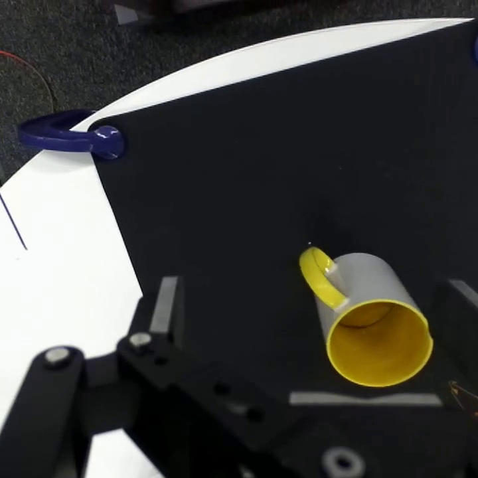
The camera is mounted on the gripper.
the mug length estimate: 4.7 inches.
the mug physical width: 2.9 inches.
